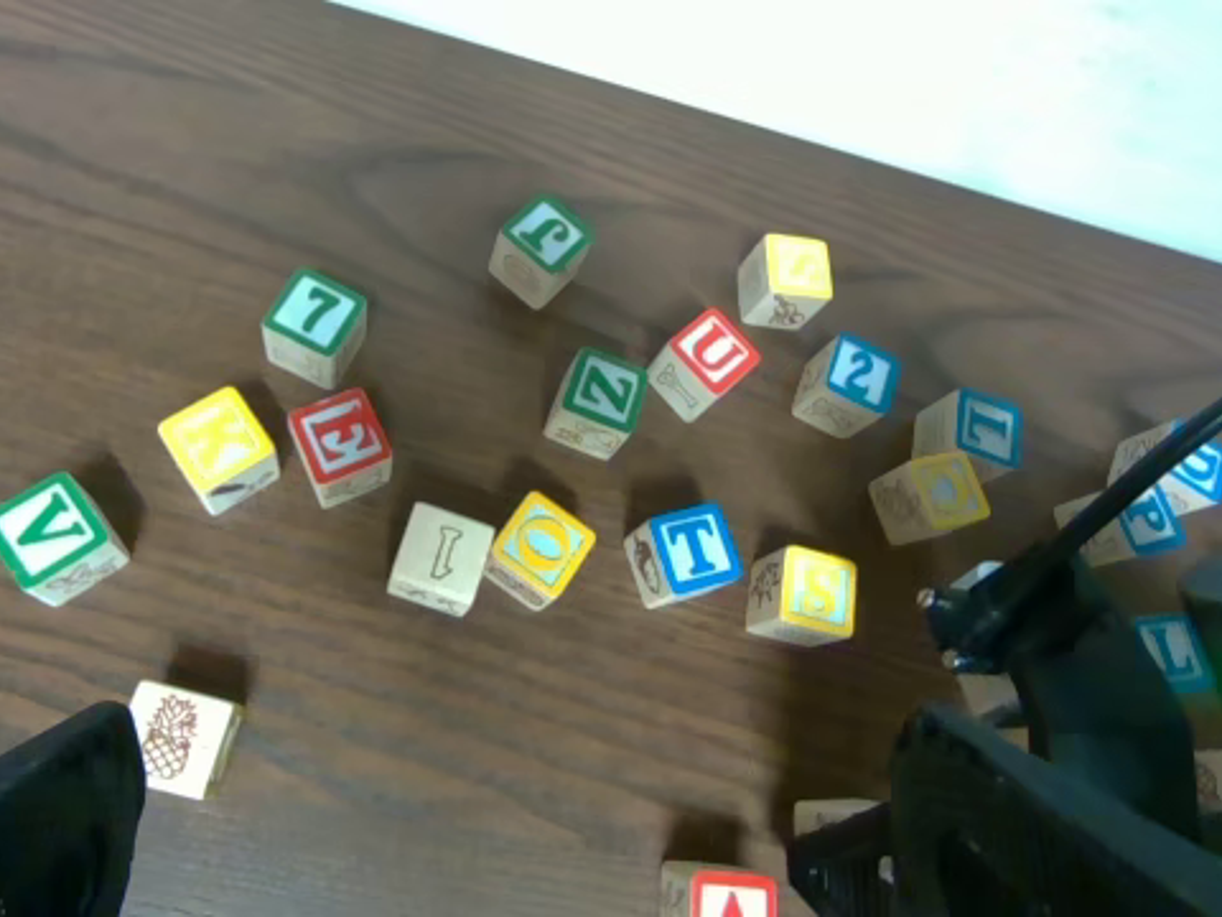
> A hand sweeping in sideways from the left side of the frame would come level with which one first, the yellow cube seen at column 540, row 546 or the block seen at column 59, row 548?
the block
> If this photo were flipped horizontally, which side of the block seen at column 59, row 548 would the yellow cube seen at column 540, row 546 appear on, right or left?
left
